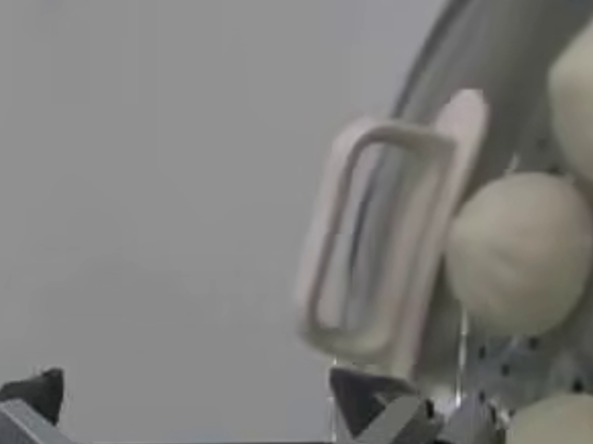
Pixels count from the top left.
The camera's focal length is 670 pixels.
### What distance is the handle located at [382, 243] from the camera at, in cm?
37.4 cm

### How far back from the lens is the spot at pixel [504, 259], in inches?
12.4 in

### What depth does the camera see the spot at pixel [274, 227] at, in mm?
595 mm

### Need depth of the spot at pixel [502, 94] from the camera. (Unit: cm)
34.7 cm

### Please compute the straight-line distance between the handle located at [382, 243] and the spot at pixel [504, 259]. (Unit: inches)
2.9 in

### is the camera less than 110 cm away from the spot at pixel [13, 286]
Yes

